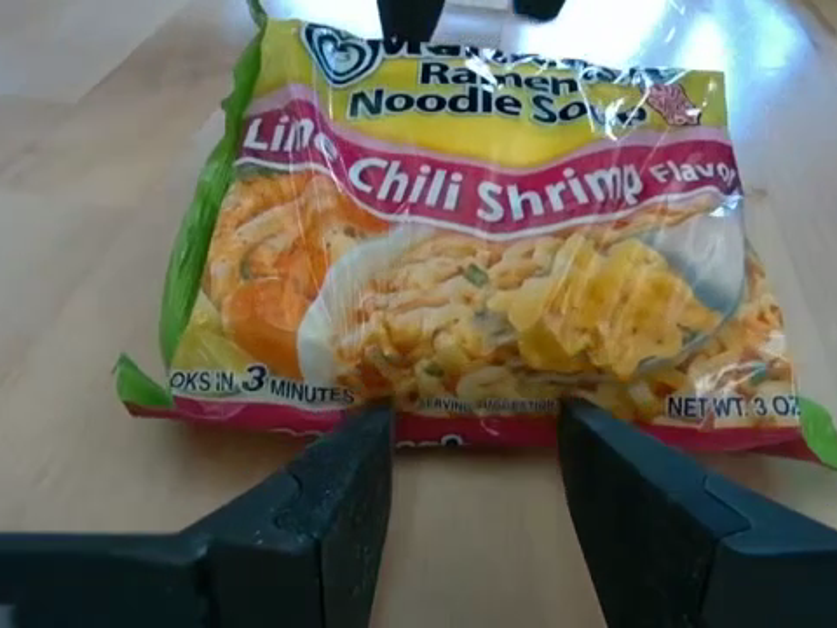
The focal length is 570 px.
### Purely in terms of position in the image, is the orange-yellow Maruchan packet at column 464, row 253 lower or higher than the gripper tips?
higher

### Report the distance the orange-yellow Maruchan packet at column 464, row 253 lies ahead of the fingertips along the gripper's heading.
0.5 inches

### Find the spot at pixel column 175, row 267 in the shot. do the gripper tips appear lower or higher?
lower

